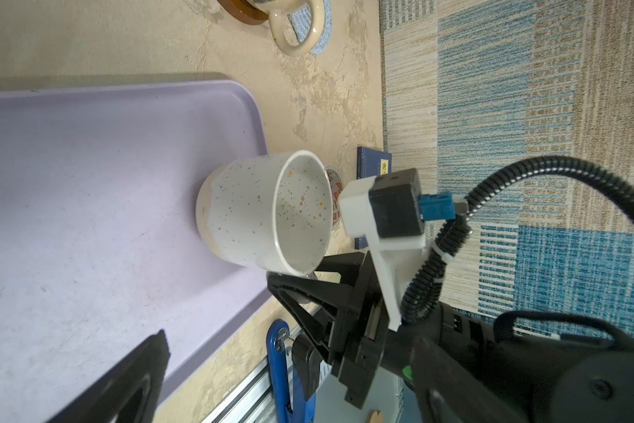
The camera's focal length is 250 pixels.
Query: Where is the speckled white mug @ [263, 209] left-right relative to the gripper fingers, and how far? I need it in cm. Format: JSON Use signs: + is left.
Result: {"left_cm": 1.5}
